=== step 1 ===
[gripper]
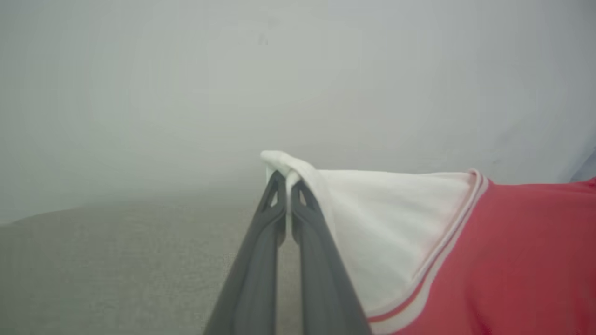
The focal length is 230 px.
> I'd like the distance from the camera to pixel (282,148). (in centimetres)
~50.6 cm
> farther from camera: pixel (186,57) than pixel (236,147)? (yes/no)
no
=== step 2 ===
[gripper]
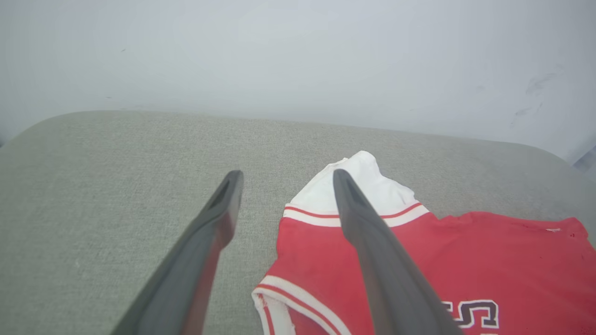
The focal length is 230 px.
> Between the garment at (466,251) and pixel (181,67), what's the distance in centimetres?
~58.1 cm
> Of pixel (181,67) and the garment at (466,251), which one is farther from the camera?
pixel (181,67)
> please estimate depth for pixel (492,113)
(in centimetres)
~65.2 cm
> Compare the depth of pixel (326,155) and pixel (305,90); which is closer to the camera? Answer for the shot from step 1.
pixel (305,90)
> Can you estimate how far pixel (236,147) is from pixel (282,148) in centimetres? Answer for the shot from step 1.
~10.0 cm
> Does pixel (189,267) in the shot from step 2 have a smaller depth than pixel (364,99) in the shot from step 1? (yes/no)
yes
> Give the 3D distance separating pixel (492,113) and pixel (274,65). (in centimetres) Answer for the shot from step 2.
~64.5 cm
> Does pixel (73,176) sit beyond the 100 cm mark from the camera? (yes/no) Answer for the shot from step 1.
no
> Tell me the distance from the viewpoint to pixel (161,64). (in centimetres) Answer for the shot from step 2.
~47.7 cm
